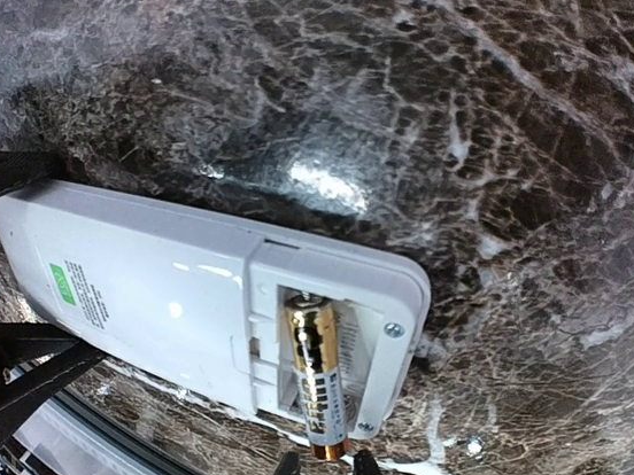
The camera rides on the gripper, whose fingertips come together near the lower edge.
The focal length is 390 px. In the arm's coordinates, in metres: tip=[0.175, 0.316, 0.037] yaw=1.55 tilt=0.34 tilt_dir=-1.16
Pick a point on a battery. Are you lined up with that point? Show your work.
Battery: at (311, 318)
Spot straight below the gripper: (351, 399)
Offset right in the image ≈ -0.006 m
Offset up in the image ≈ 0.043 m
Image right, in the arm's axes = (cos(yaw), sin(yaw)) = (cos(1.55), sin(1.55)) = (0.021, 1.000)
Image up, in the arm's axes = (-sin(yaw), cos(yaw)) = (-1.000, 0.021)
Move = offset right × image right + offset up × image up = -0.006 × (0.021, 1.000) + 0.043 × (-1.000, 0.021) = (-0.043, -0.005) m
New position = tip + move = (0.175, 0.316) + (-0.043, -0.005) = (0.132, 0.311) m
Distance to move = √((-0.043)² + (-0.005)²) = 0.043 m
Lined up (within 0.02 m)? 0.043 ≥ 0.02, so no
